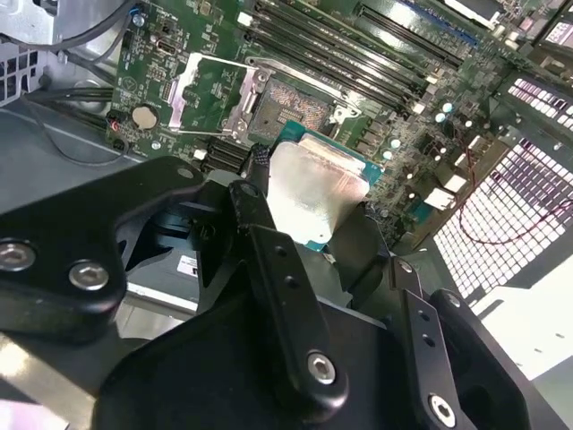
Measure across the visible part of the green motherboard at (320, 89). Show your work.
Actual span ≈ 29.6 cm
Endpoints: (141, 25), (488, 149)
Span in the image = √((488 − 141)² + (149 − 25)²) = 368 px
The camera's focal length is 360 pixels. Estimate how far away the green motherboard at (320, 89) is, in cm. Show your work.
Distance from the camera = focal length × actual span / span in the image = 360 × 29.6 / 368 = 29.0 cm
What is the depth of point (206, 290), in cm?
10.1
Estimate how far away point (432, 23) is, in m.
0.260
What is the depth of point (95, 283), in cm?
5.9
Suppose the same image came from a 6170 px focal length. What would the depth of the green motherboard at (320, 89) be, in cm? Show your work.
Distance from the camera = focal length × actual span / span in the image = 6170 × 29.6 / 368 = 496.3 cm
